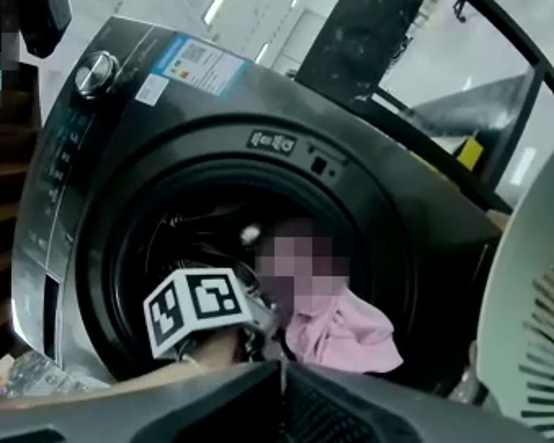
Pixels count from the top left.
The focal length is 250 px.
- distance from the surface at x=254, y=157 to the surface at x=504, y=214: 571 millimeters
- the surface at x=504, y=214 depth estimate: 441 millimeters
- depth to the surface at x=115, y=200: 291 millimeters
